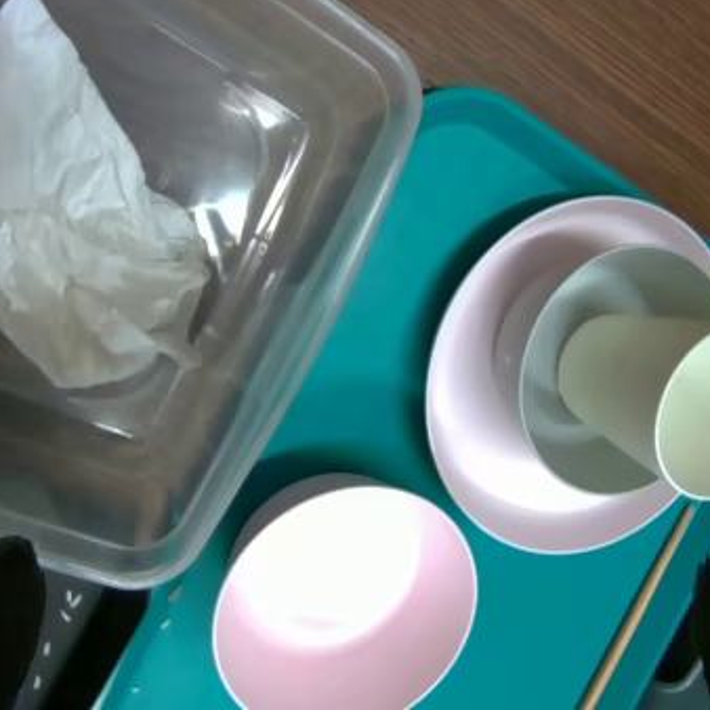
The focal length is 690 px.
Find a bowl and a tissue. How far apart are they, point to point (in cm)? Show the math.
Bowl: pixel (349, 591), depth ≈ 33.6 cm
Tissue: pixel (26, 209), depth ≈ 23.9 cm
Offset across the image ≈ 20.4 cm
Depth offset = 33.6 - 23.9 = 9.7 cm
Distance = sqrt(offset across the image^2 + depth offset^2) = sqrt(20.4^2 + 9.7^2) = 22.6 cm
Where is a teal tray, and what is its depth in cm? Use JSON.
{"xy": [492, 164], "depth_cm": 33.2}
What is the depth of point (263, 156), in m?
0.30
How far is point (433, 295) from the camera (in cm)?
33.4
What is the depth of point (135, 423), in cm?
29.8
